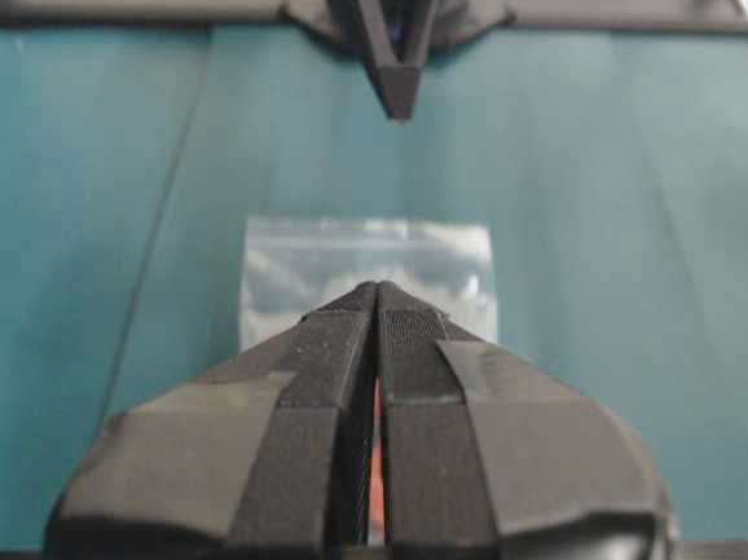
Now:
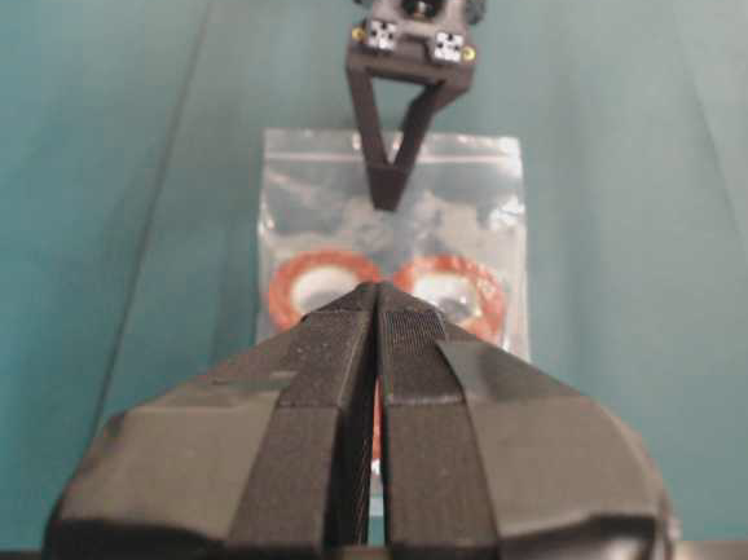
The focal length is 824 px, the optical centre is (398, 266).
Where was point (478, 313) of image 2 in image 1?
hidden
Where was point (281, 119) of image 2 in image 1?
[262, 207]
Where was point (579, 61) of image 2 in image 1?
[544, 150]
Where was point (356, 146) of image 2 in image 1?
[334, 231]
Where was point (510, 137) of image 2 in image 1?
[480, 221]
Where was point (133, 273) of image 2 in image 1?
[117, 355]
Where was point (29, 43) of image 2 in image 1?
[20, 138]
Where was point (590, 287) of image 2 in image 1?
[559, 362]
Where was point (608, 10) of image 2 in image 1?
[571, 103]
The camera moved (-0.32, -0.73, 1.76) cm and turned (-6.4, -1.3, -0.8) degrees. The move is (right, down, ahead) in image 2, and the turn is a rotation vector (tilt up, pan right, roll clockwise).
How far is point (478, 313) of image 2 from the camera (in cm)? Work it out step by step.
Same point in image 1: hidden, so can't triangulate
Depth by eye ~ 38.9 cm
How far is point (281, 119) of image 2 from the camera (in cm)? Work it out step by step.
Same point in image 1: (262, 207)
Lens distortion: small
With the camera's turn undone = (262, 207) rotated by (6.4, 1.3, 0.8) degrees = (281, 112)
Parallax in y = 112 - 119 = -7 px, too small to triangulate
Depth by eye ~ 48.8 cm
